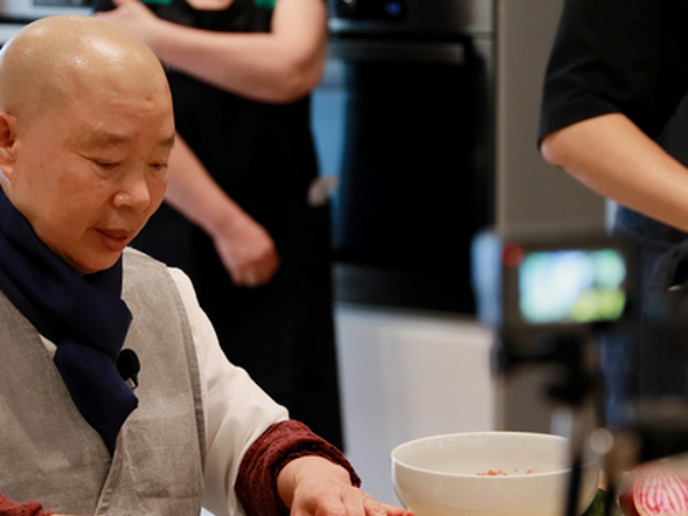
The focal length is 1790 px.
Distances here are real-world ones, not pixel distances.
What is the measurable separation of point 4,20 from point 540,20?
4.11ft

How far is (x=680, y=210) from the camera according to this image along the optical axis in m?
2.33

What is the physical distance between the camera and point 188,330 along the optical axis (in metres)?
1.84

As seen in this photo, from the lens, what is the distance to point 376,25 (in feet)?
11.9

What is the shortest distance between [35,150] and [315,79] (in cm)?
173

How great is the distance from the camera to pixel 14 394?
5.41 feet

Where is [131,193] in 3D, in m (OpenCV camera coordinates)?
(-0.20, -0.06, 1.64)

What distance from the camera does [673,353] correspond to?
0.73m

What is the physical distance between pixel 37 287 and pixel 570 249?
1.02 m

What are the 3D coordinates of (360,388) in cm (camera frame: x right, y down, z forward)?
(3, 27, 375)

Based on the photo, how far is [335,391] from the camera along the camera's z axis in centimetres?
354

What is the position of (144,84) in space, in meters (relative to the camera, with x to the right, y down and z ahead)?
(-0.18, -0.16, 1.62)

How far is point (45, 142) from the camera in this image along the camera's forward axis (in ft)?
5.32

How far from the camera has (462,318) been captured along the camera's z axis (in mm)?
3628

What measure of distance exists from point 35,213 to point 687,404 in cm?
103

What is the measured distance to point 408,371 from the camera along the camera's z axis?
368 cm

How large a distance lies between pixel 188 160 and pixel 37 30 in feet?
5.35
